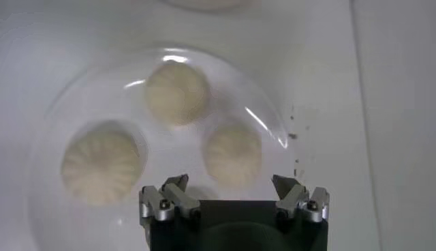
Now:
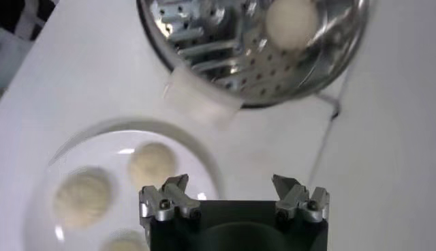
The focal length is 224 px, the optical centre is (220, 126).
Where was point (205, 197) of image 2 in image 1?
[250, 114]
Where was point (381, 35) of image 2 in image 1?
out of view
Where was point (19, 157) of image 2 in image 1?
out of view
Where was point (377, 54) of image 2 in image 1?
out of view
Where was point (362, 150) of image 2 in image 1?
[403, 12]
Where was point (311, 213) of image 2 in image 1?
on the gripper
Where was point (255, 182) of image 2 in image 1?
[301, 81]
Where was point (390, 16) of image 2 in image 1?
out of view
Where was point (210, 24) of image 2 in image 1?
out of view
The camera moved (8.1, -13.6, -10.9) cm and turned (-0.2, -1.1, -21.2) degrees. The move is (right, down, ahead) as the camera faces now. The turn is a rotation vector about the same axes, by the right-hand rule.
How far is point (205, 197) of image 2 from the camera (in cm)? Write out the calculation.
Same point in image 1: (250, 114)
Lens distortion: small
With the camera's turn undone = (250, 114) rotated by (0.2, 1.1, 21.2) degrees = (257, 126)
Disparity in y = 126 - 197 = -71 px
Pixels from centre = 126 - 126 = 0 px
Depth = (focal length * move down - pixels from centre * move ahead) / disparity = (224 * (-13.6) - 0 * (-10.9)) / (-71) = (-3046.4 - 0) / (-71) = -3046.4 / (-71) = 42.9 cm
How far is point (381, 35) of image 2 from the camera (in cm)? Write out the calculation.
Same point in image 1: out of view, so can't triangulate
Depth by eye ≈ 55.6 cm
